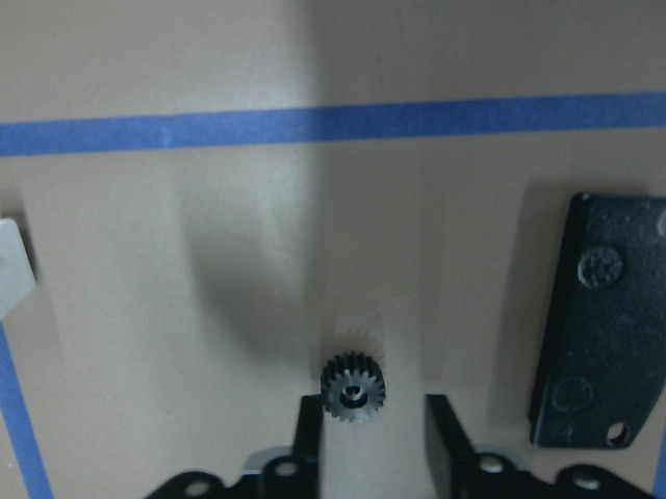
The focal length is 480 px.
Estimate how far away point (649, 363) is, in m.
0.157
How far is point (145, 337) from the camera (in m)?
0.166
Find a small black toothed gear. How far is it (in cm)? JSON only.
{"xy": [352, 379], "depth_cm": 15.5}
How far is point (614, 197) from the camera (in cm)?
14.1
